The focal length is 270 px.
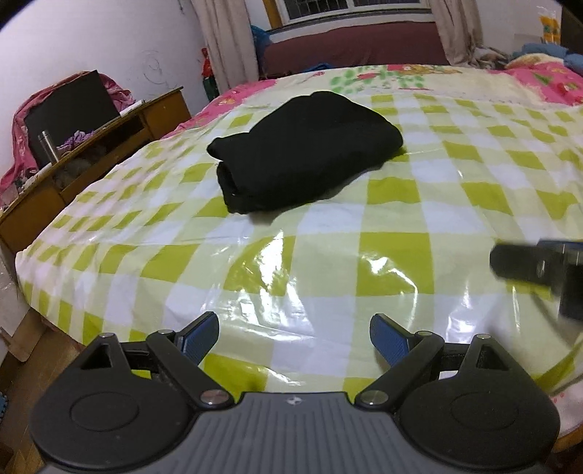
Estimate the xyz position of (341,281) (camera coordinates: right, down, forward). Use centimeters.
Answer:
(3.5, 2.0, 19.9)

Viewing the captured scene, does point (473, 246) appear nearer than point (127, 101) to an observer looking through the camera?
Yes

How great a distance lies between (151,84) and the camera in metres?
1.60

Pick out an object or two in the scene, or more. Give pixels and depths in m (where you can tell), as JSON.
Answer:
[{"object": "green-and-white checked bed cover", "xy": [328, 263], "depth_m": 0.211}, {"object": "metal flask", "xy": [49, 147]}, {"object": "wooden side cabinet", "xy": [91, 153], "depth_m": 1.030}, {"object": "maroon bench", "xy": [353, 45], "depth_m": 1.621}]

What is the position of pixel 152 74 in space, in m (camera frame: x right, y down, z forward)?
(-1.115, -1.421, 1.586)

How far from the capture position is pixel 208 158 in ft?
1.59

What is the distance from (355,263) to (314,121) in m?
0.25

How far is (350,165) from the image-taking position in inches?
11.97

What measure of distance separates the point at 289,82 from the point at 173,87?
1.39 metres

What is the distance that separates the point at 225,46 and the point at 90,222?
2199 mm

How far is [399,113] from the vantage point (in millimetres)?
463

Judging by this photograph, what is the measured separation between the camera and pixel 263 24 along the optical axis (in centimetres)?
176.9

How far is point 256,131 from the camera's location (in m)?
0.39

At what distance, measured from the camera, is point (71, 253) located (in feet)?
1.22

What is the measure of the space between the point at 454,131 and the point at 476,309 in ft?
1.18

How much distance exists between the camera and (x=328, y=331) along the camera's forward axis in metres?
0.18

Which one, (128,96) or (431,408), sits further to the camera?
(128,96)

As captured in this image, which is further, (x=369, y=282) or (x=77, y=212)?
(x=77, y=212)
